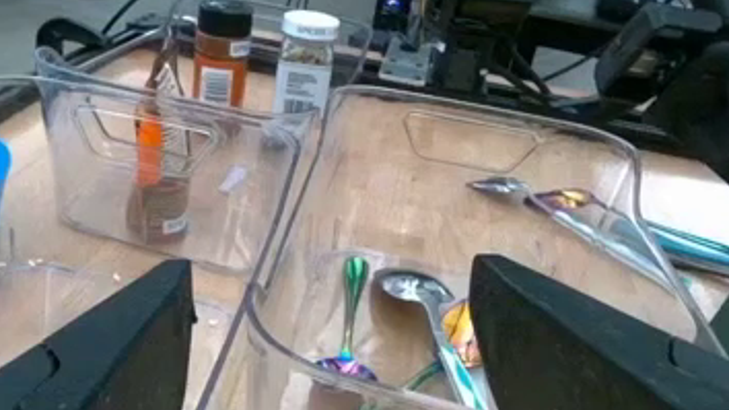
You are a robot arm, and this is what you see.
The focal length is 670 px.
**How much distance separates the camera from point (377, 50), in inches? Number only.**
32.6

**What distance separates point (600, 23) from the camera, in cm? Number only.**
91.4

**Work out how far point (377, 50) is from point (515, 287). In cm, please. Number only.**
76.0

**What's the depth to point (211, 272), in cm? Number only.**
38.8

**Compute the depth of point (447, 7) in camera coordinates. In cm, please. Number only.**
68.5

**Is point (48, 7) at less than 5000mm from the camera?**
Yes

